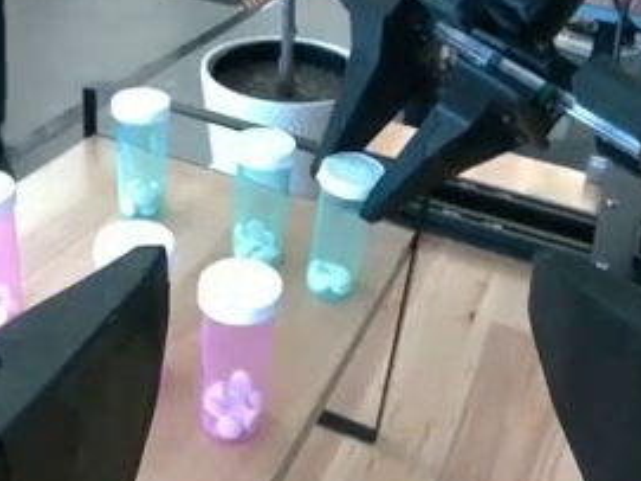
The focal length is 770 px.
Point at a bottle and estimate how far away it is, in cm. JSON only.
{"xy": [351, 171], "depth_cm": 32.0}
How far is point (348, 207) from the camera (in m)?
0.31
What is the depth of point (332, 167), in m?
0.32
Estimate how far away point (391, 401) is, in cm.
48.2
